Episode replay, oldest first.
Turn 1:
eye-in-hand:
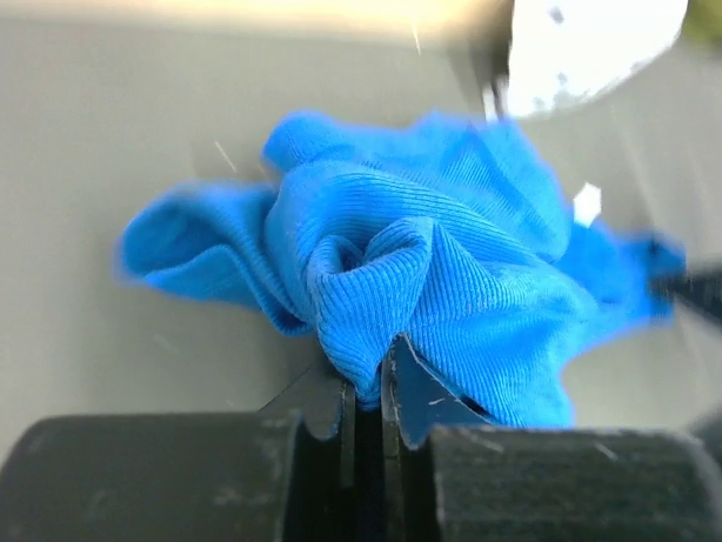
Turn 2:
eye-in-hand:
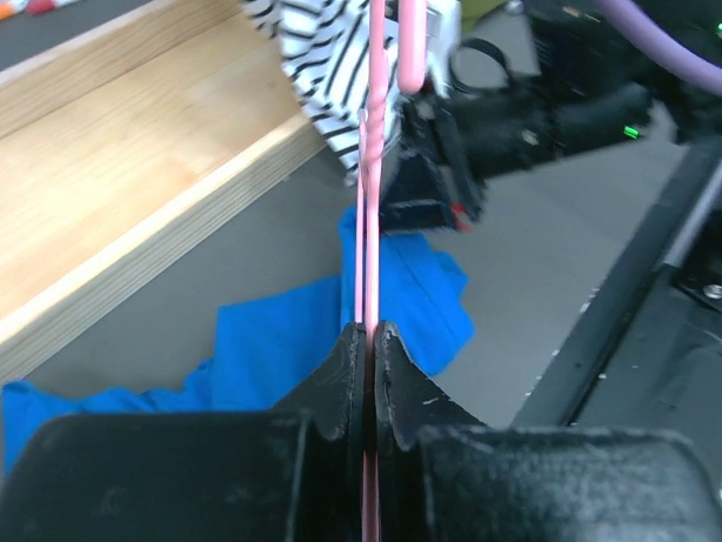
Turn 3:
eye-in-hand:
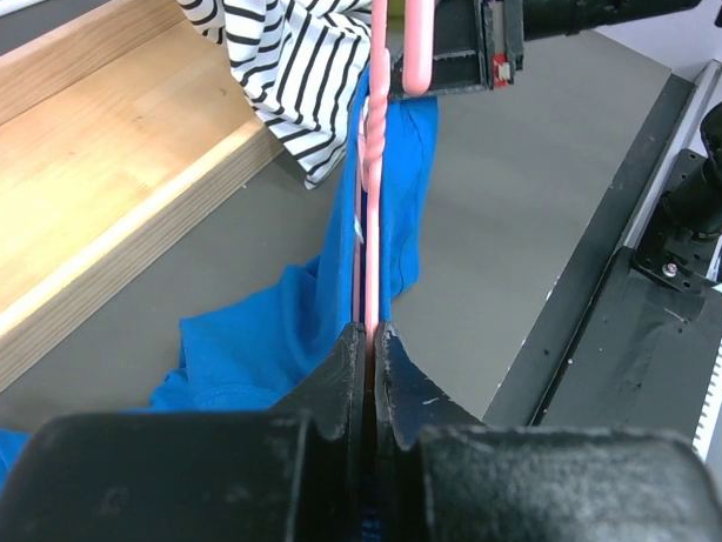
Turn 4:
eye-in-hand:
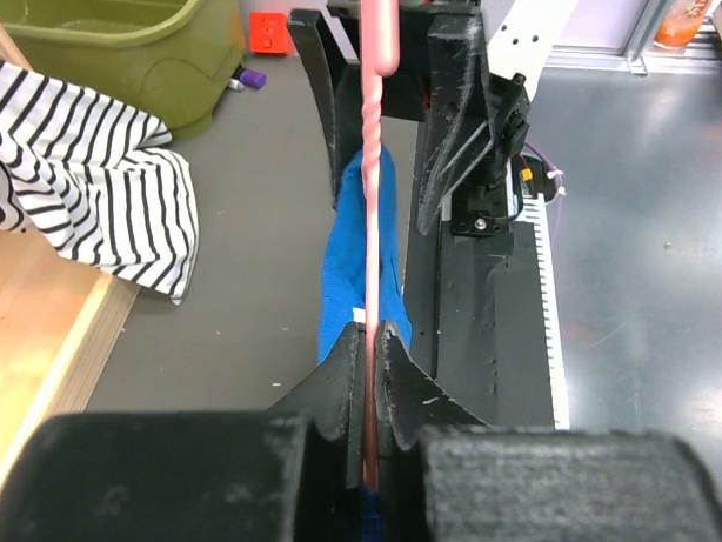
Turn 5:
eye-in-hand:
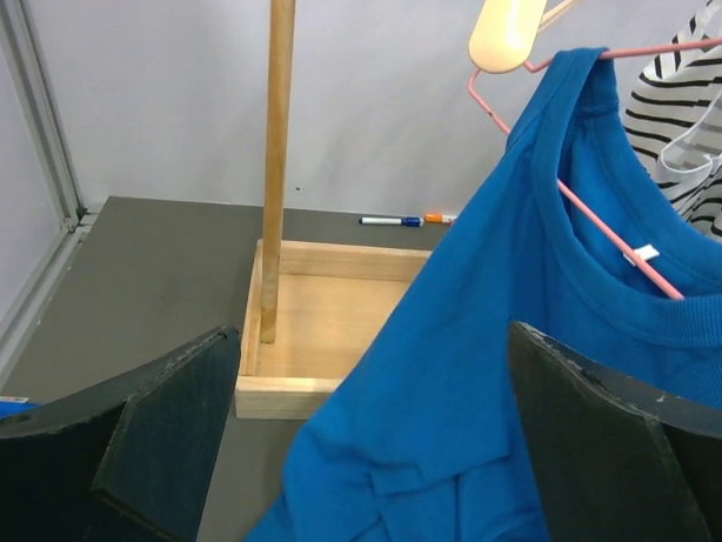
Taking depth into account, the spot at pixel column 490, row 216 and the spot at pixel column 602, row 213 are 7.3 cm apart.
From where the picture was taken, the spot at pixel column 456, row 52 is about 63.5 cm away.
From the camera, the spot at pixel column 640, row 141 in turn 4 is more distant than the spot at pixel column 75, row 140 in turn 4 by 11.2 cm.
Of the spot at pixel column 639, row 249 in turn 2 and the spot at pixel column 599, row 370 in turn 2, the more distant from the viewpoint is the spot at pixel column 639, row 249 in turn 2.
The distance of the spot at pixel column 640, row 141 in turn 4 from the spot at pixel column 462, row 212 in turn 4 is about 29.8 cm.
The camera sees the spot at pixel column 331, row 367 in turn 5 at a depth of 52.9 cm.
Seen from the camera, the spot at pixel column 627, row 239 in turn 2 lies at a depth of 46.2 cm.
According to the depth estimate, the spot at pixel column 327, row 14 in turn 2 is 36.0 cm from the camera.
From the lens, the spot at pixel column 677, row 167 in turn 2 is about 52.0 cm away.
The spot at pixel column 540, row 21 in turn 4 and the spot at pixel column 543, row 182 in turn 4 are 20.4 cm apart.
